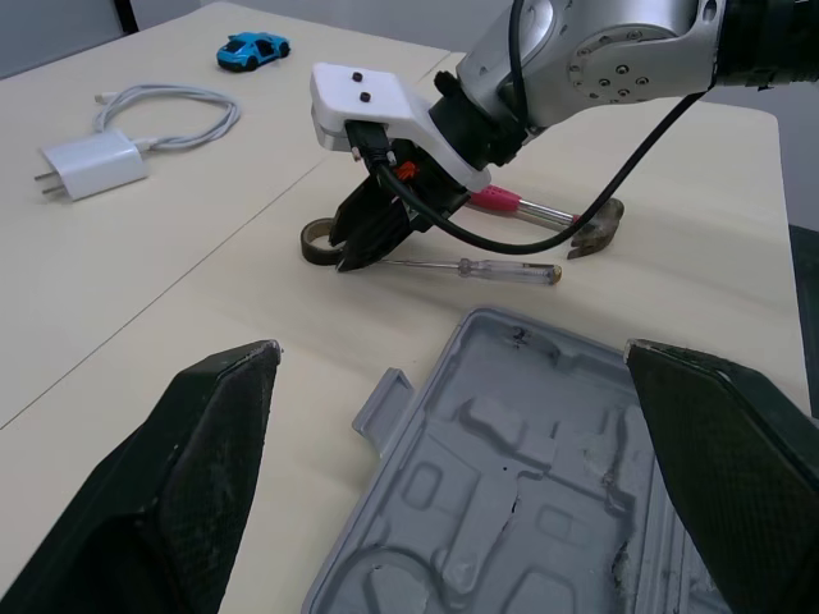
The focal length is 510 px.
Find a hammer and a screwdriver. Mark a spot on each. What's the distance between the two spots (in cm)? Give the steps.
Hammer: at (595, 236), depth ≈ 37.2 cm
Screwdriver: at (488, 269), depth ≈ 35.6 cm
Offset across the image ≈ 8.6 cm
Depth offset = 37.2 − 35.6 = 1.6 cm
Straight-line distance = √(offset across the image² + depth offset²) = √(8.6² + 1.6²) = 8.7 cm
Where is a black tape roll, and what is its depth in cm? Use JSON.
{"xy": [320, 256], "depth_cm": 36.4}
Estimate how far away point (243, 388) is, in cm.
8.0
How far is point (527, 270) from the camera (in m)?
0.354
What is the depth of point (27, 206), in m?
0.418
